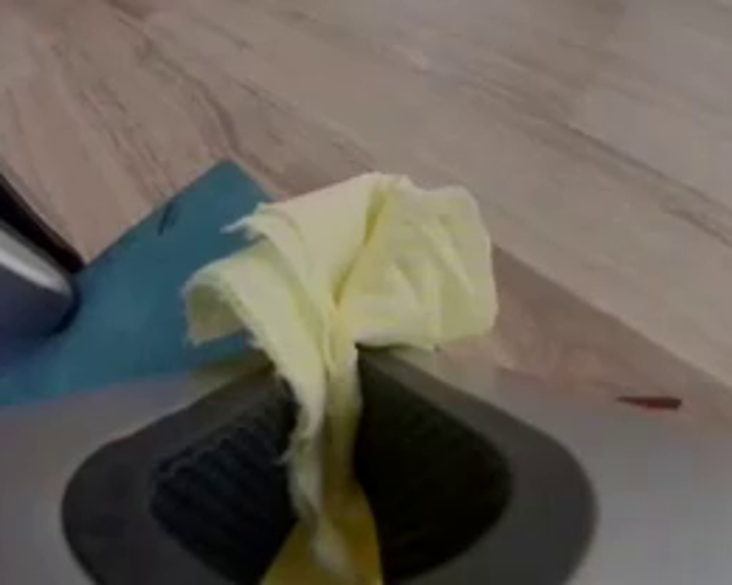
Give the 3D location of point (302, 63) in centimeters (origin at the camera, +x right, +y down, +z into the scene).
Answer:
(-3.5, -12.5, 21.0)

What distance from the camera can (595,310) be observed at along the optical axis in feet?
0.458

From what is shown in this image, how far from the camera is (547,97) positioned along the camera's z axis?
0.186 metres

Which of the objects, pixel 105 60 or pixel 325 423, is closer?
pixel 325 423

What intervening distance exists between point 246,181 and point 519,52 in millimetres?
168

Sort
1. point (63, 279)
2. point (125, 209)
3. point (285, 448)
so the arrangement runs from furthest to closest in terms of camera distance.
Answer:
point (125, 209) → point (63, 279) → point (285, 448)

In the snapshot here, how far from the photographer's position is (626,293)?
14.1 centimetres

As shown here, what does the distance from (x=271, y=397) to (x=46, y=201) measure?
168 millimetres

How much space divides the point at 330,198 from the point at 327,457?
0.220 ft

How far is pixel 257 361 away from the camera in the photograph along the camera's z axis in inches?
3.95

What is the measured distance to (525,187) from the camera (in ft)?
0.537

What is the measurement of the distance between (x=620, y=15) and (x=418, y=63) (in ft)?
0.509

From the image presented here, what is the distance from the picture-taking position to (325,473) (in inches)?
4.50

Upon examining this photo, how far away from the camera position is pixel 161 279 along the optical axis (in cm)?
14.2

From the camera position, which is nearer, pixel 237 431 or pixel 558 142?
pixel 237 431

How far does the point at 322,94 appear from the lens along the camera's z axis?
197mm

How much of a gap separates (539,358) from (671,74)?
0.607 feet

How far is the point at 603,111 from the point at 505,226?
9.0 cm

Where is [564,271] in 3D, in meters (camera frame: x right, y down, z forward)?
(0.069, -0.004, 0.147)

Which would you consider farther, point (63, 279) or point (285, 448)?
point (63, 279)

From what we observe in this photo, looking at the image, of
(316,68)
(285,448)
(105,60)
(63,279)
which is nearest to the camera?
(285,448)

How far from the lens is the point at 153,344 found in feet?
0.435

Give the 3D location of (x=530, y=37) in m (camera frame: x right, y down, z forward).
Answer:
(0.101, -0.141, 0.209)
